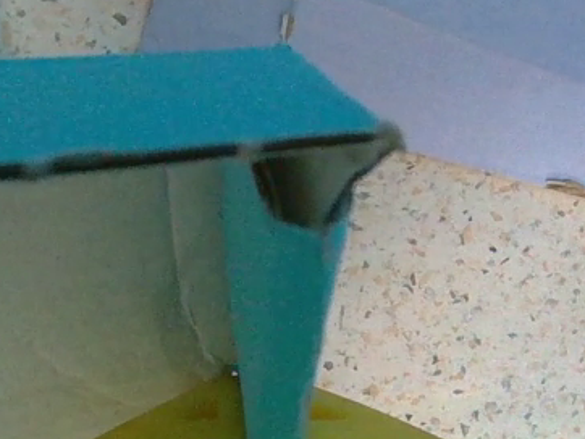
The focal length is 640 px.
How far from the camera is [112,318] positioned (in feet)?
0.41

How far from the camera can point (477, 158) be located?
0.16 meters

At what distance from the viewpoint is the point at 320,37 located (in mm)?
132

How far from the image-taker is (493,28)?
0.15m

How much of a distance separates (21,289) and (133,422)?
5.4 cm

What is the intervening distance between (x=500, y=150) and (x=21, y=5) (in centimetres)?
11.5

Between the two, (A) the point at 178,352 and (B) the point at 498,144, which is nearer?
(A) the point at 178,352

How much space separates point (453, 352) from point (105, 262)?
0.299 feet

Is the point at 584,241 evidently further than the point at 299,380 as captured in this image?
Yes

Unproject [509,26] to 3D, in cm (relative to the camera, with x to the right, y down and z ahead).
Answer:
(5.1, -4.5, 14.8)

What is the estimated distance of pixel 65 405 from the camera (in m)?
0.13

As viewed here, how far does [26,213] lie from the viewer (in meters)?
0.12

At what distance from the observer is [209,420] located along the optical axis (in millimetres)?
79

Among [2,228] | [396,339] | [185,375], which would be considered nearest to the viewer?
[2,228]

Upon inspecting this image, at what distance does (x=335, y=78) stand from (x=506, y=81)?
0.04 m

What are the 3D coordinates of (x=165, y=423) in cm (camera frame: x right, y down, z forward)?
(-1.5, 2.5, 7.7)

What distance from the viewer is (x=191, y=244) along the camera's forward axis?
0.412ft

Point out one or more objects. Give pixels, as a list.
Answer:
- long wall [33,120]
